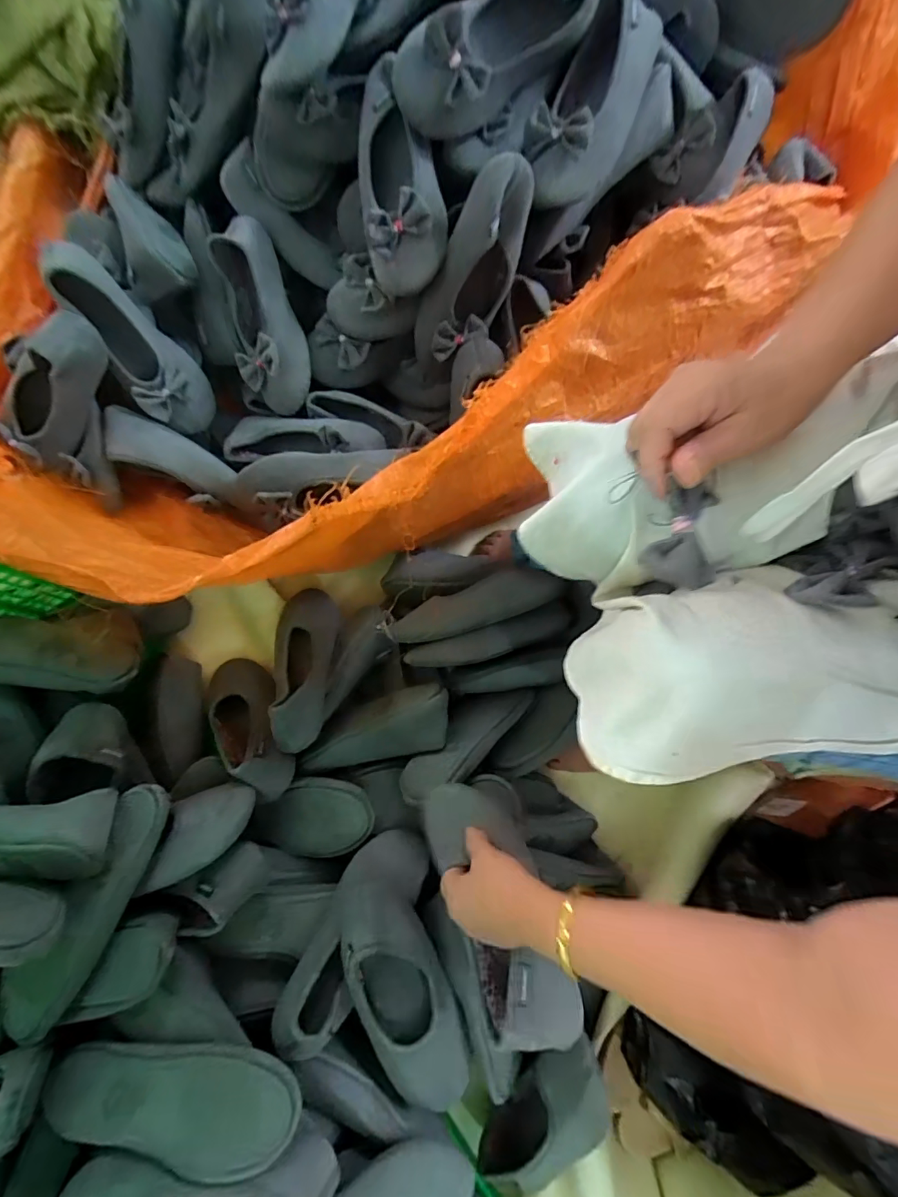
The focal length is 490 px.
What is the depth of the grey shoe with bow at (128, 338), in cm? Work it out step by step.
Endpoints: (42, 254), (209, 426)
Actual span ≈ 31.4 cm
Apparent span = √((209 - 42)² + (426 - 254)²) = 240 px
Depth = focal length × actual span / apparent span = 490 × 31.4 / 240 = 64.1 cm
